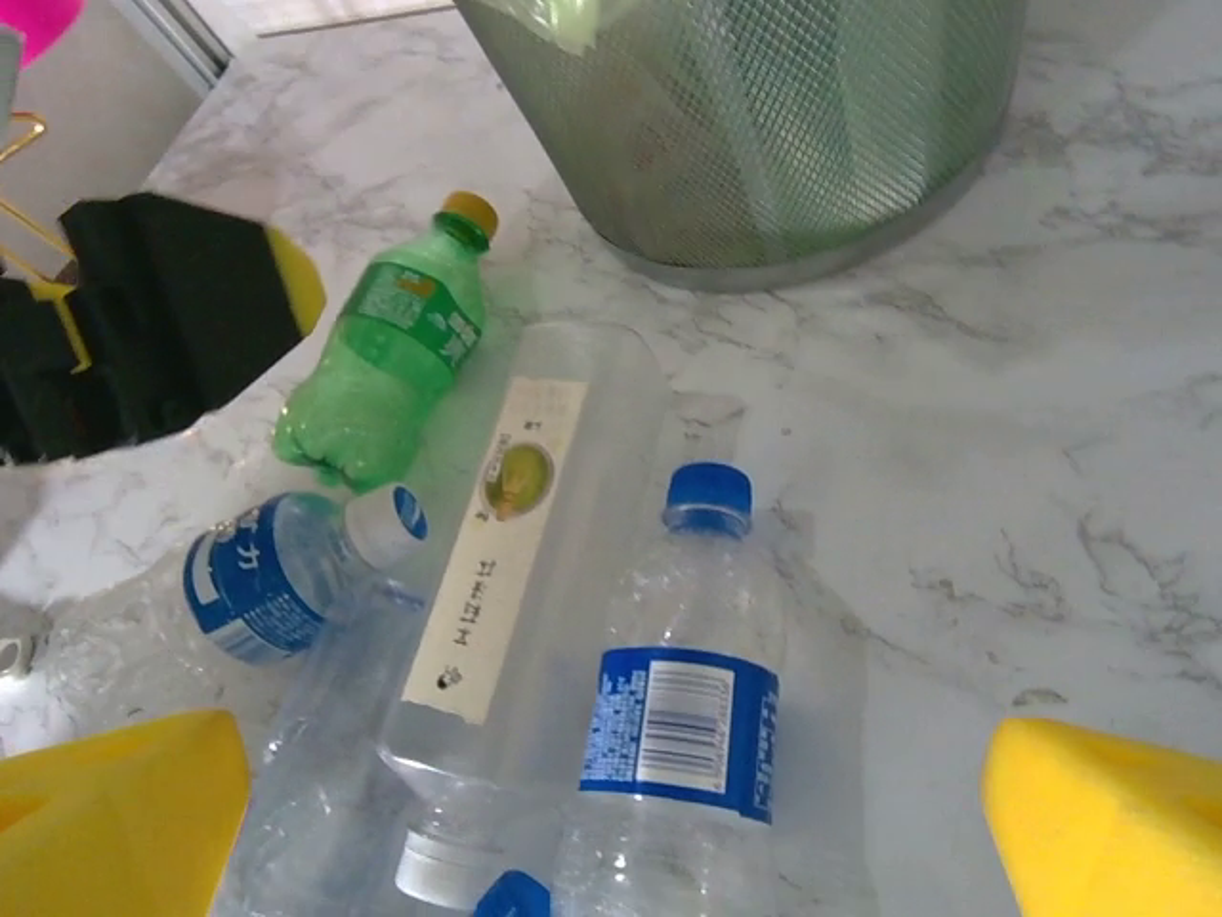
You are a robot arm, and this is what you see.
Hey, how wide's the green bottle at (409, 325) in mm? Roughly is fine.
Just about 56 millimeters.
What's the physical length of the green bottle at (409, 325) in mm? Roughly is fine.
Best guess, 159 millimeters.
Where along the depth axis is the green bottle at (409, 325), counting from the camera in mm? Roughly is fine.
335 millimeters or so.
